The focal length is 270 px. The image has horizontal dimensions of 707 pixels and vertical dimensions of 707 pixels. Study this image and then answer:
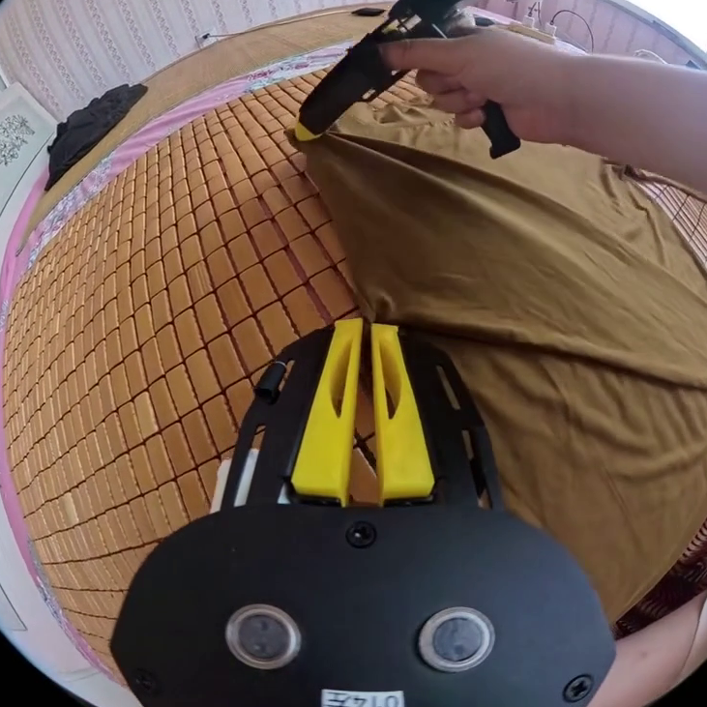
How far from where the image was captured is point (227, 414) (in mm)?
182

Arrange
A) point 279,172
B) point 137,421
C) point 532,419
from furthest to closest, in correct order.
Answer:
point 279,172 → point 137,421 → point 532,419

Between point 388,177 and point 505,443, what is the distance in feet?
0.773

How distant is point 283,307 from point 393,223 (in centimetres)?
10.8

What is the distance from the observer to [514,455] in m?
0.149

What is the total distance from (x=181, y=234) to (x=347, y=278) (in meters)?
0.188

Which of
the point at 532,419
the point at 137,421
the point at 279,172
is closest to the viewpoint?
the point at 532,419

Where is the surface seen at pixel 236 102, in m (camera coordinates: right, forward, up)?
(-0.213, 0.314, 0.416)

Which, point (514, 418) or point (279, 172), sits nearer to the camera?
point (514, 418)

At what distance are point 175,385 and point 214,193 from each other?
0.660 feet

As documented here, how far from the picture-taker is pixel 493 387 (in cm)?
16.0

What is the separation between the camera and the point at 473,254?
186mm

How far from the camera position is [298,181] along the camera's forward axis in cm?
23.0

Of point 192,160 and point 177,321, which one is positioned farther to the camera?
point 192,160

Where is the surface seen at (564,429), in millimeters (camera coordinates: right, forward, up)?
(140, 147, -56)

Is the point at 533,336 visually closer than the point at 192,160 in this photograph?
Yes

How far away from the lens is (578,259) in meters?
0.175

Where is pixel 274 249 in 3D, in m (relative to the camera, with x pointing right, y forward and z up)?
(-0.067, 0.210, 0.085)

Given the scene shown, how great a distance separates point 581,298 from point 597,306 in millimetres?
17

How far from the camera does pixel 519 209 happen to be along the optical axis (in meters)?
0.194

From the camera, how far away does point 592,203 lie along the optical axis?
0.190m

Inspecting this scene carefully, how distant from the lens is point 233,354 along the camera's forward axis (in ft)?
0.630

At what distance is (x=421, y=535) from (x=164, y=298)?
263 mm
